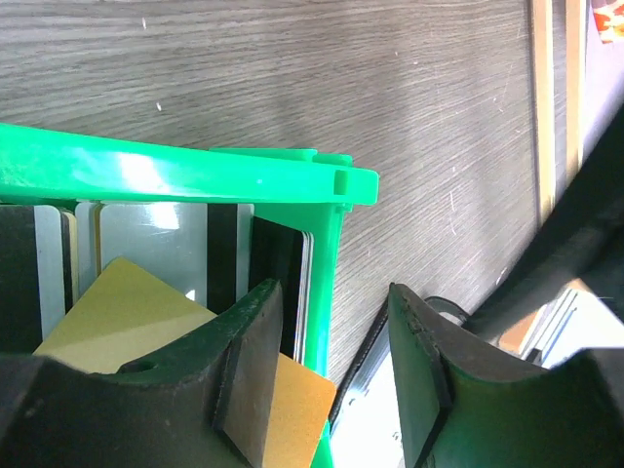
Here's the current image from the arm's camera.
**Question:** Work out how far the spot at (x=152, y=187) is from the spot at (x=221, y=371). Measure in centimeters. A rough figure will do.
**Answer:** Straight line: 4 cm.

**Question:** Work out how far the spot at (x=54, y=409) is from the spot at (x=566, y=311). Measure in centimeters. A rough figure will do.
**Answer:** Straight line: 77 cm.

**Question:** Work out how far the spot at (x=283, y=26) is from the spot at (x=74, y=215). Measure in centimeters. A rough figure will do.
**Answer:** Straight line: 12 cm.

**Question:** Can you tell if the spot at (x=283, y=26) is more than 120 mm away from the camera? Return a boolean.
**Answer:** true

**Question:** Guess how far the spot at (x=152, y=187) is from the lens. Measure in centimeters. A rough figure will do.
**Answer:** I'd say 8 cm.

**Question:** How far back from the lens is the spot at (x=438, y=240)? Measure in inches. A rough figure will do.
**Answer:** About 12 in from the camera.

